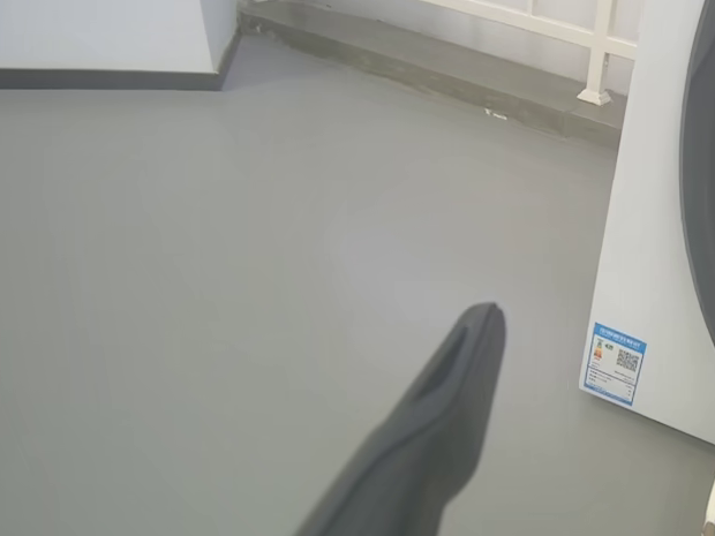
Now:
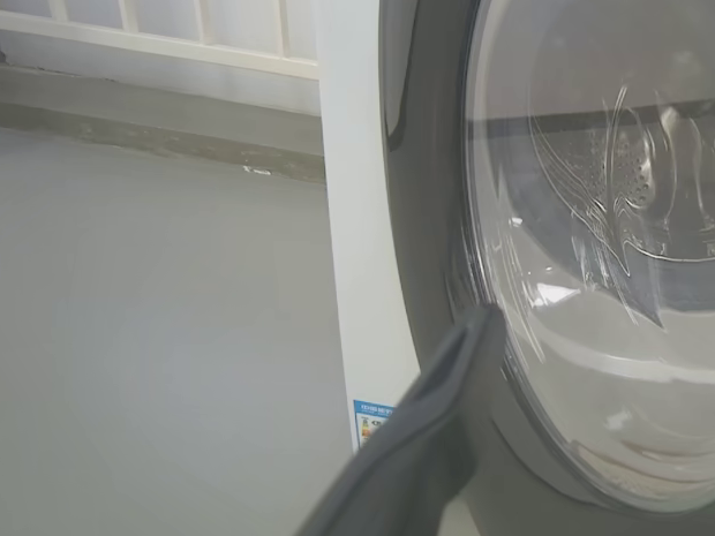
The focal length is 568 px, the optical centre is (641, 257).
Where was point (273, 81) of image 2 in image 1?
[515, 35]
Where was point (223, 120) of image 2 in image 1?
[470, 66]
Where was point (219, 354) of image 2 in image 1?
[468, 265]
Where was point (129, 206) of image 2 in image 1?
[397, 131]
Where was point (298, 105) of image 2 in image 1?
[530, 59]
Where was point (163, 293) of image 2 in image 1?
[424, 207]
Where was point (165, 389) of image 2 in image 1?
[428, 286]
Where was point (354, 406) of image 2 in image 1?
[594, 329]
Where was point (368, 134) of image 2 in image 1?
[672, 90]
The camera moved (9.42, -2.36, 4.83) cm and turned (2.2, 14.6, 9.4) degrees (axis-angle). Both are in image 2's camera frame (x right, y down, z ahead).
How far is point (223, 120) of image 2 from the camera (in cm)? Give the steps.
Same point in image 1: (470, 66)
Lens distortion: too large to triangulate
Depth by eye ≈ 138.5 cm
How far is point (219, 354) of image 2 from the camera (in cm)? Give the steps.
Same point in image 1: (468, 265)
Lens distortion: too large to triangulate
Depth by eye ≈ 80.2 cm
